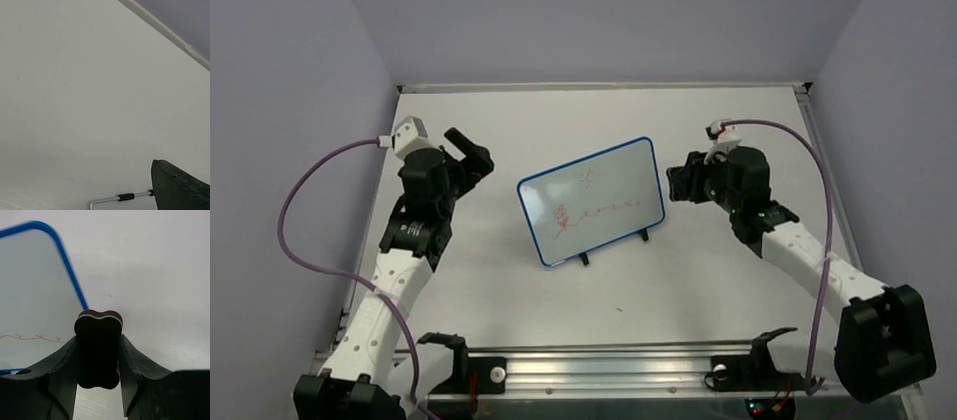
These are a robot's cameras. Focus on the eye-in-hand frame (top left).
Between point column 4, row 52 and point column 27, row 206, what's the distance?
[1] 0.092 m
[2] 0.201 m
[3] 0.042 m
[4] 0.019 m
2
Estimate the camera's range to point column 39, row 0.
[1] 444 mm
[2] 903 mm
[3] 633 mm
1
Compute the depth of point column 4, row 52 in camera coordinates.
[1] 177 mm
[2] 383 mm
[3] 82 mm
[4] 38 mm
2
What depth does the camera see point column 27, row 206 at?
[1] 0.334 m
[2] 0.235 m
1
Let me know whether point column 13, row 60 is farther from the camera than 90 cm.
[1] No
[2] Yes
1
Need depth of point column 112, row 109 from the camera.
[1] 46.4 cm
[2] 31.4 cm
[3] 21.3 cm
1
